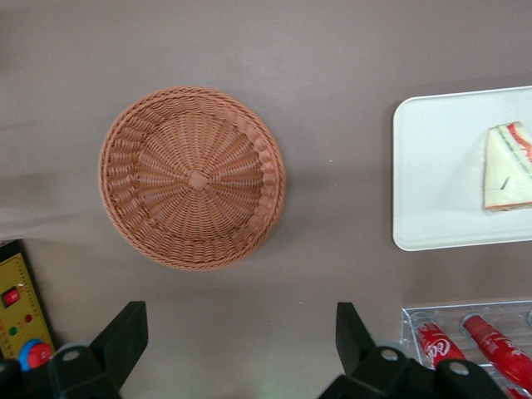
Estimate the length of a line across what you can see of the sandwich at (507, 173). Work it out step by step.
True span ≈ 14.1 cm
Opposite edges: (507, 124), (507, 209)
Apparent span = 209 - 124 = 85 px
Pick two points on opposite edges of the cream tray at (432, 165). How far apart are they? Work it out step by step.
True span ≈ 26.5 cm
Opposite edges: (462, 93), (462, 245)
Apparent span = 245 - 93 = 152 px
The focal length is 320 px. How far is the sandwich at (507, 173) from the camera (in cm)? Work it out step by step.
Depth = focal length · true span / apparent span = 320 · 14.1 / 85 = 53.1 cm
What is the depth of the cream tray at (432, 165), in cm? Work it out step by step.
Depth = focal length · true span / apparent span = 320 · 26.5 / 152 = 55.8 cm
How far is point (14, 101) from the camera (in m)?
0.528
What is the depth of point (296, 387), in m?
0.670
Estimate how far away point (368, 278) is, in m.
0.605
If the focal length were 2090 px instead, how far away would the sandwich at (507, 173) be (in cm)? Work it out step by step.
Depth = focal length · true span / apparent span = 2090 · 14.1 / 85 = 346.7 cm
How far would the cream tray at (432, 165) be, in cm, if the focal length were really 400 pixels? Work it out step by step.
Depth = focal length · true span / apparent span = 400 · 26.5 / 152 = 69.7 cm
